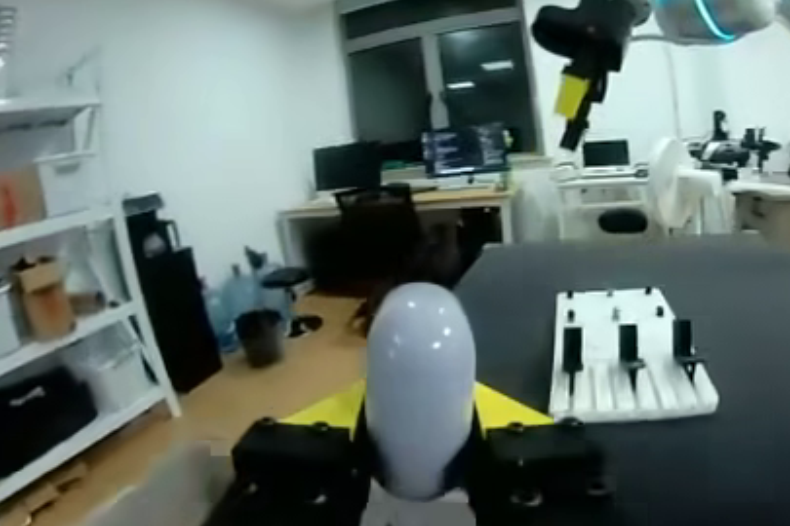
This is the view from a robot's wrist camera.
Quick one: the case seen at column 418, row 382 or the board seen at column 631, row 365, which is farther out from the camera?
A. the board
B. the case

A

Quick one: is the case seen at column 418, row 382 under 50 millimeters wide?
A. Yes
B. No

A

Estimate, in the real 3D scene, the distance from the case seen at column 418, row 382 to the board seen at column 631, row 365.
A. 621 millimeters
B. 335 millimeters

B

